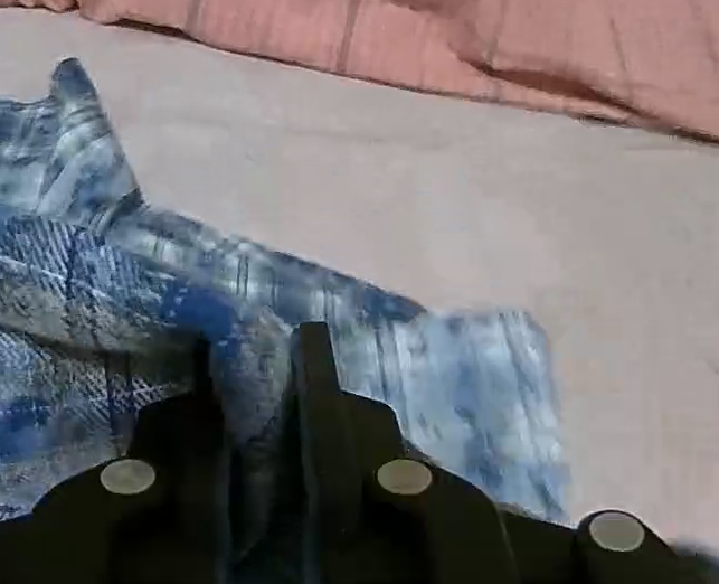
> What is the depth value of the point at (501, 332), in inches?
11.8 inches
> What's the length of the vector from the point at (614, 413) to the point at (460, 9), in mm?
314 millimeters
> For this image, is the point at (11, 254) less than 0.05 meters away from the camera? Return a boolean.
false
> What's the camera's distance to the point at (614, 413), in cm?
30.9 centimeters
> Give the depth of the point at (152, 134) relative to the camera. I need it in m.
0.394 meters
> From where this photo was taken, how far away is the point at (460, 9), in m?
0.473 meters
